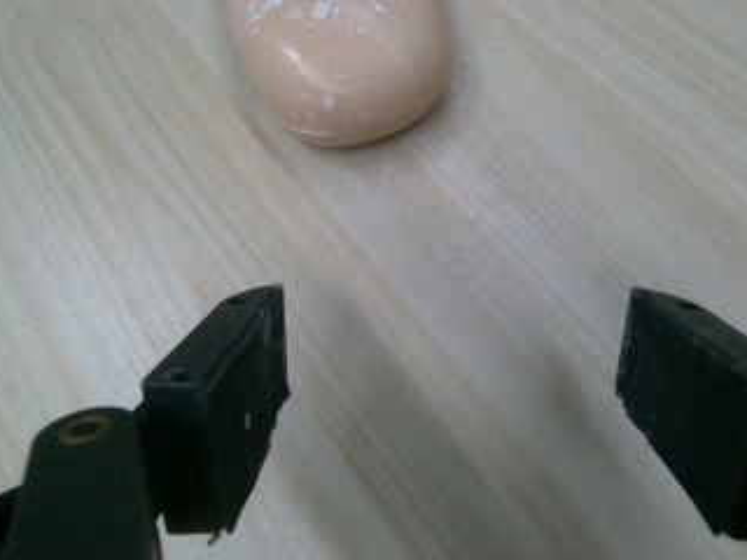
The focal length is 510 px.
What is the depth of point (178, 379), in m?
0.07
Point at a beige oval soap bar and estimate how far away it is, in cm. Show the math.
Pixel: (346, 59)
Edges: (246, 73), (447, 73)
Span in the image = 447 − 246 = 201 px
True span ≈ 5.2 cm
Depth = focal length × true span / span in the image = 510 × 5.2 / 201 = 13.2 cm
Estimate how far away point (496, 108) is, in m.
0.15
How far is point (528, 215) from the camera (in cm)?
13.6
